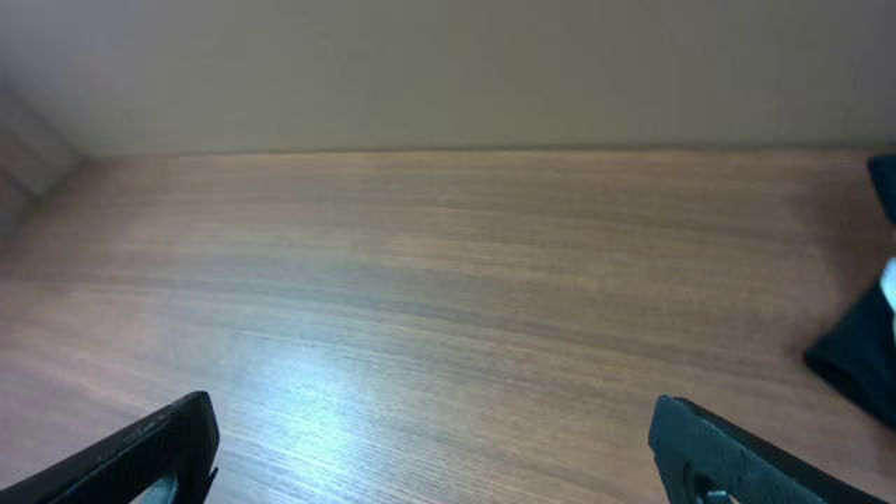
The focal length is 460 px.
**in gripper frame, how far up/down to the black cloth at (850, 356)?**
10.6 cm down

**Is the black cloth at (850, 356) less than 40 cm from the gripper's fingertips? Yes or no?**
yes

